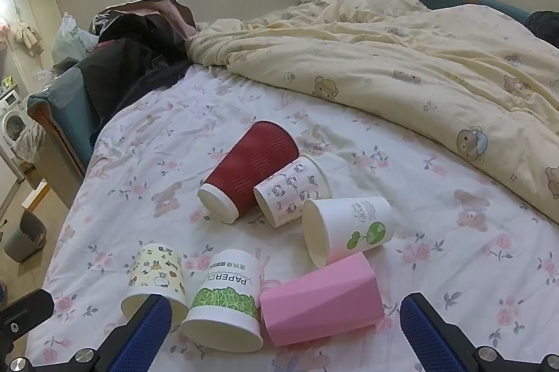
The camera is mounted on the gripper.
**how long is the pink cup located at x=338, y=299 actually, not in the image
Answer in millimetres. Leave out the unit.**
95

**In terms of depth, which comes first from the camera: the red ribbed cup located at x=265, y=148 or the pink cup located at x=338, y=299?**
pink cup

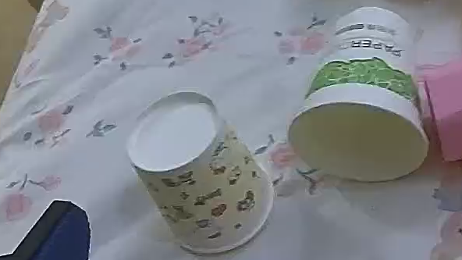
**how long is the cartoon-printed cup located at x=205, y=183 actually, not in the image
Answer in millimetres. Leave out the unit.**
92

